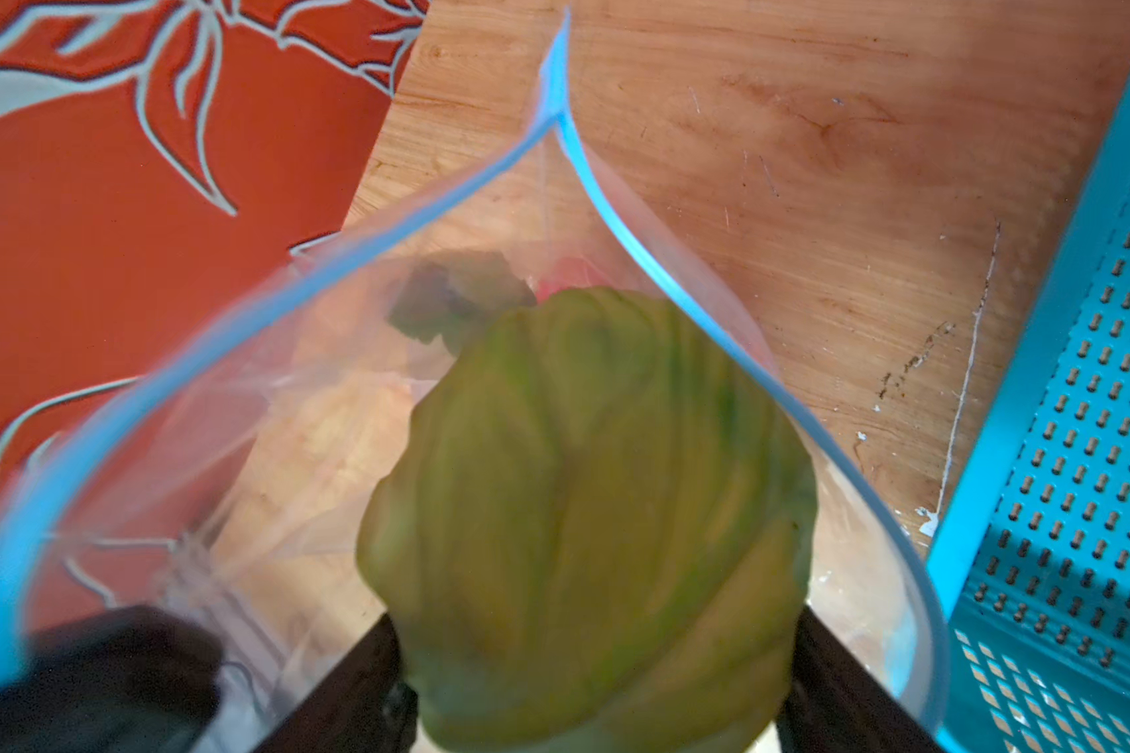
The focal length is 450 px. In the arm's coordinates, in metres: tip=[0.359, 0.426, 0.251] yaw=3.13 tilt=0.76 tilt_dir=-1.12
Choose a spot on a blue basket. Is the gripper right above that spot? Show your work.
Blue basket: at (1091, 549)
Going straight down, the gripper lands at: (592, 609)
Offset right in the picture ≈ 0.184 m
Offset up in the picture ≈ -0.018 m (measured in the arm's xy plane; from this camera angle, the point appears above the landing spot)
Picture right, in the arm's axes = (cos(yaw), sin(yaw)) = (cos(3.13), sin(3.13)) = (-1.000, 0.012)
Picture up, in the arm's axes = (-sin(yaw), cos(yaw)) = (-0.012, -1.000)
Move = offset right × picture right + offset up × picture up = 0.184 × (-1.000, 0.012) + (-0.018) × (-0.012, -1.000) = (-0.184, 0.020) m
Goal = tip + move = (0.359, 0.426) + (-0.184, 0.020) = (0.175, 0.446) m
Distance to move = √((-0.184)² + 0.020²) = 0.185 m
Lined up (within 0.02 m)? 0.185 ≥ 0.02, so no
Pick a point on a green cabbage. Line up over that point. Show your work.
Green cabbage: at (583, 546)
Going straight down, the gripper lands at: (592, 609)
Offset right in the picture ≈ 0.008 m (measured in the arm's xy plane; from this camera angle, the point appears left of the landing spot)
Offset up in the picture ≈ 0.016 m
Picture right, in the arm's axes = (cos(yaw), sin(yaw)) = (cos(3.13), sin(3.13)) = (-1.000, 0.012)
Picture up, in the arm's axes = (-sin(yaw), cos(yaw)) = (-0.012, -1.000)
Move = offset right × picture right + offset up × picture up = 0.008 × (-1.000, 0.012) + 0.016 × (-0.012, -1.000) = (-0.008, -0.016) m
Goal = tip + move = (0.359, 0.426) + (-0.008, -0.016) = (0.351, 0.410) m
Distance to move = √((-0.008)² + (-0.016)²) = 0.018 m
Already lined up (within 0.02 m)? 0.018 < 0.02, so yes
